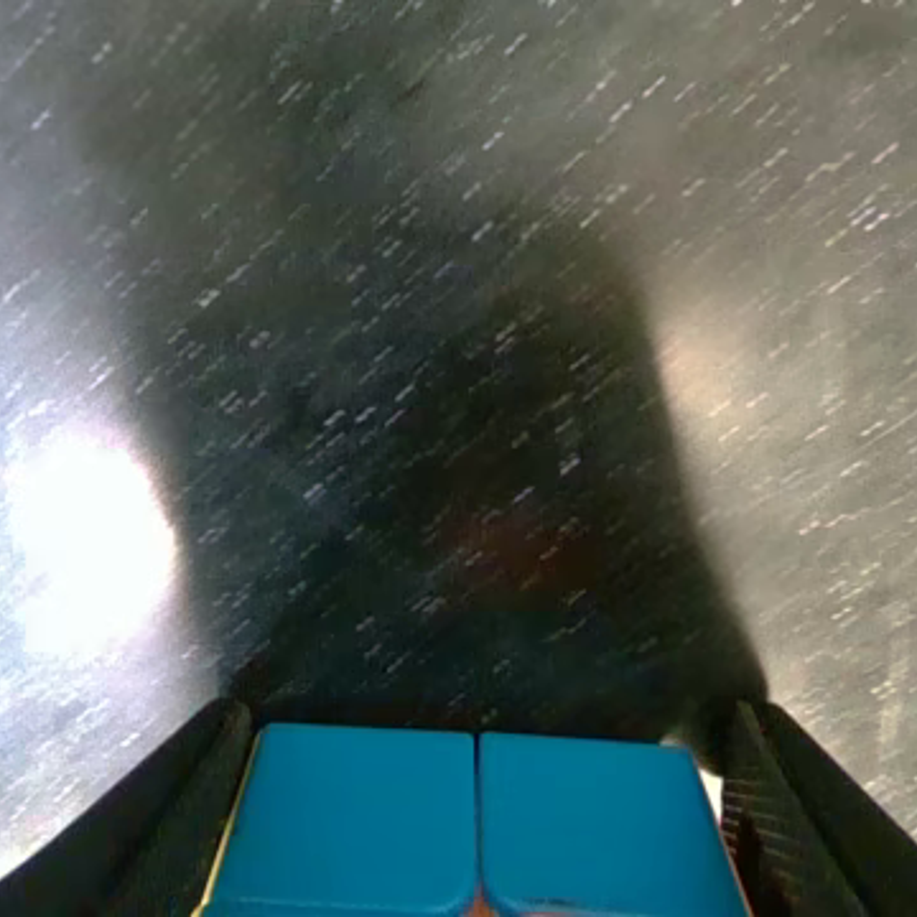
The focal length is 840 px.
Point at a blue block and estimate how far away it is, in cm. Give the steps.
Location: (357, 824)
Edges: (235, 820), (475, 820)
Apparent size = 475 - 235 = 240 px
Real size ≈ 2.3 cm
Depth = focal length × real size / apparent size = 840 × 2.3 / 240 = 8.0 cm
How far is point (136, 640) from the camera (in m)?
0.096
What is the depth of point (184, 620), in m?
0.095
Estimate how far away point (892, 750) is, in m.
0.105
